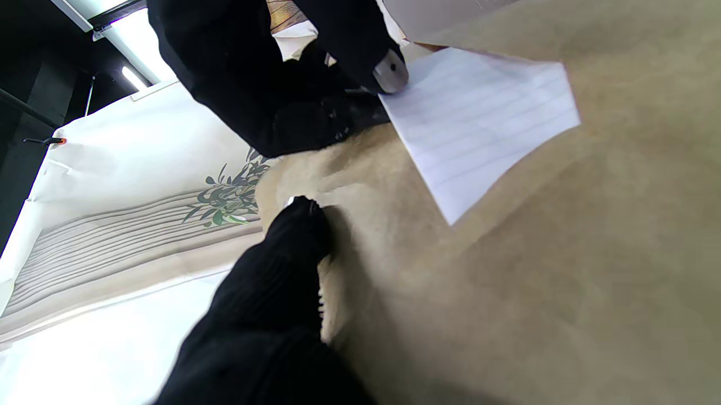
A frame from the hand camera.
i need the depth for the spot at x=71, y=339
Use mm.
564
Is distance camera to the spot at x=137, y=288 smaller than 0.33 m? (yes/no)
No
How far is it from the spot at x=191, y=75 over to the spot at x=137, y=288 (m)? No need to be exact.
0.64
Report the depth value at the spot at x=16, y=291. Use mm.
657
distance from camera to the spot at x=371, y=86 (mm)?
121
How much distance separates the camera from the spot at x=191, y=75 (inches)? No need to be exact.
5
